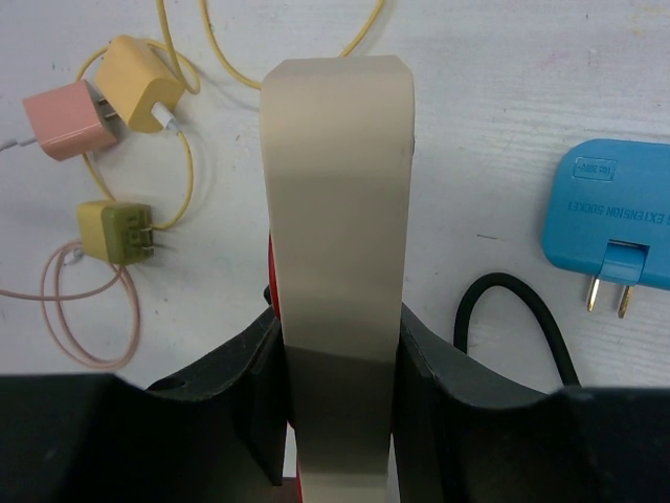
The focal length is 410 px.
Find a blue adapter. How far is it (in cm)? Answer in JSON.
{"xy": [608, 217], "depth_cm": 16.5}
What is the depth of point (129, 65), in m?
0.249
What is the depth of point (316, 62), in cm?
8.1
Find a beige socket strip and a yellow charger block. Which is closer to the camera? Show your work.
Beige socket strip: at (336, 114), depth ≈ 7.0 cm
Yellow charger block: at (133, 79), depth ≈ 24.9 cm
Depths: 7.0 < 24.9
Closer to the camera: beige socket strip
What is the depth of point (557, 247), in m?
0.177
